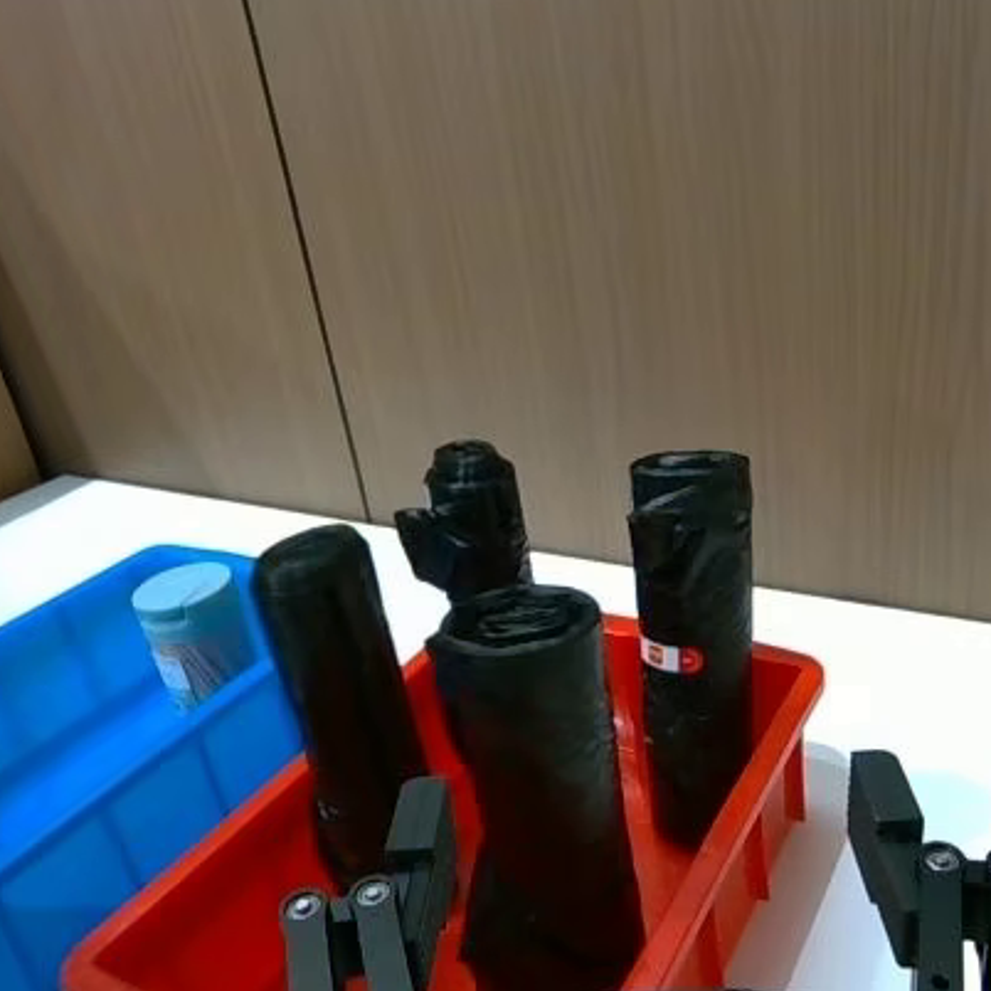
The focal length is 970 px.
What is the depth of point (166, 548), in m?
0.55
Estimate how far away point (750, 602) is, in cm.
37.6
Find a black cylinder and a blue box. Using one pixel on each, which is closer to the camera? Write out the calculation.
Black cylinder: pixel (319, 597), depth ≈ 31.8 cm
Blue box: pixel (28, 777), depth ≈ 48.5 cm
Comparison: 31.8 < 48.5
Answer: black cylinder
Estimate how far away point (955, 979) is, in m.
0.12
